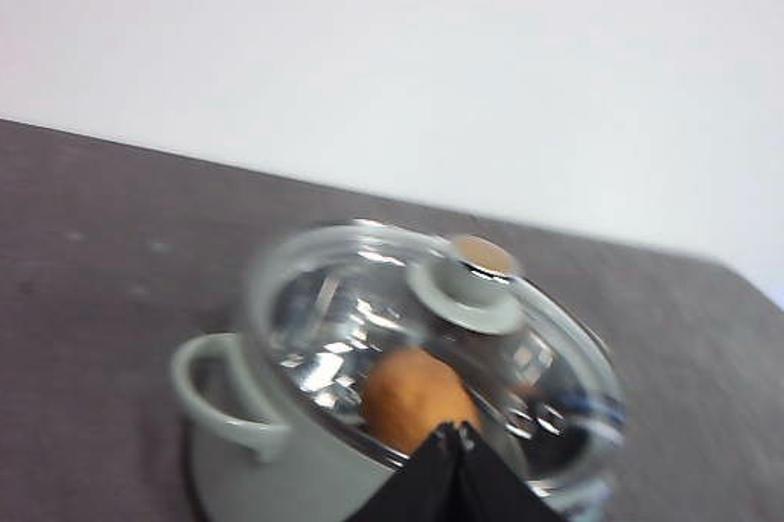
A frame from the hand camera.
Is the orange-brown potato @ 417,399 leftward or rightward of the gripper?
left
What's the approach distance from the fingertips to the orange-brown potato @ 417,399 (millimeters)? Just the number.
241
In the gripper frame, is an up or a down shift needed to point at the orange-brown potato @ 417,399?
down
